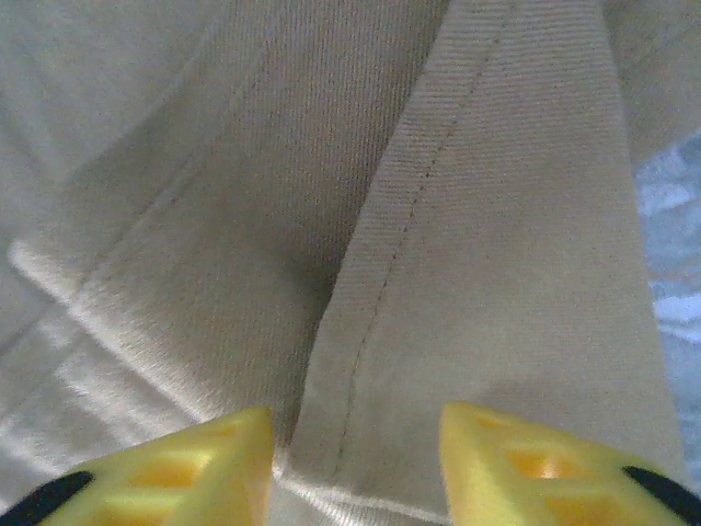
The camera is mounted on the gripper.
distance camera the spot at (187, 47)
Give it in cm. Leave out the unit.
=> 12.7
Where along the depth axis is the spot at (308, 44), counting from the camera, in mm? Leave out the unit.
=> 123
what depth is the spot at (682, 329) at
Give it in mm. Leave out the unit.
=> 127
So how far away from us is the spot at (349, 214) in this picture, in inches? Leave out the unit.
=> 4.9
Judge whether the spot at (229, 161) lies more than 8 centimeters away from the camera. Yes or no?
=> Yes
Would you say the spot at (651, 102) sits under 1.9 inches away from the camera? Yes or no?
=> No
